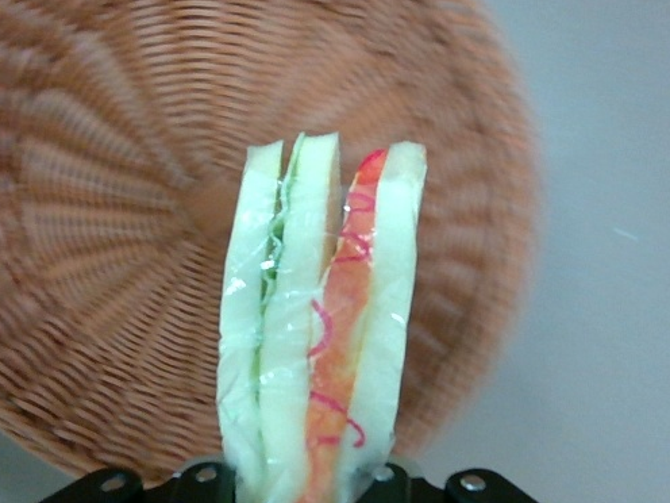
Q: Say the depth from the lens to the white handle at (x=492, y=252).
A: not found
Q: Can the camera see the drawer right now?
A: no
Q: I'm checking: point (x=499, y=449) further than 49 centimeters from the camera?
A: no
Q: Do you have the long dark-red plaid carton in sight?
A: no
